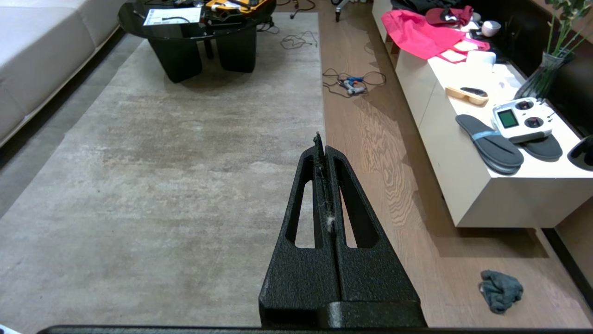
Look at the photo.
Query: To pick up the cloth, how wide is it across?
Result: Approximately 12.6 centimetres.
